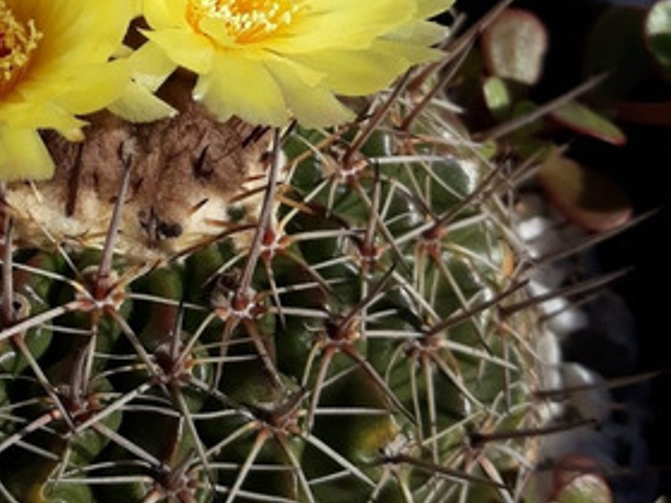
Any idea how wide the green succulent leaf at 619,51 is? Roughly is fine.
About 11 millimetres

